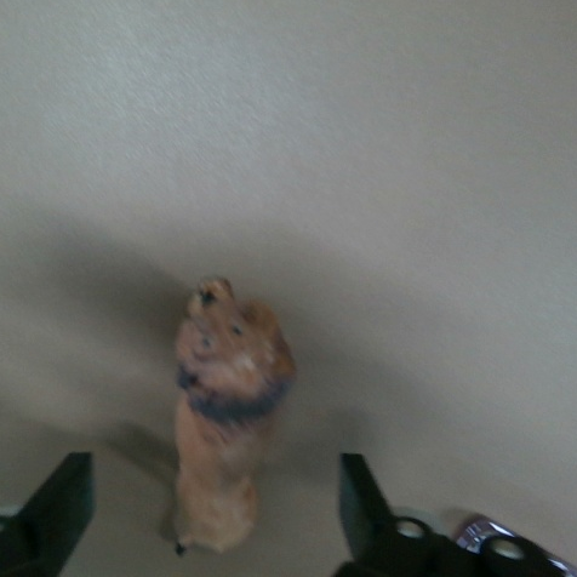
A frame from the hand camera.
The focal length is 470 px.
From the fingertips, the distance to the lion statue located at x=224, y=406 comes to 4.6 centimetres.
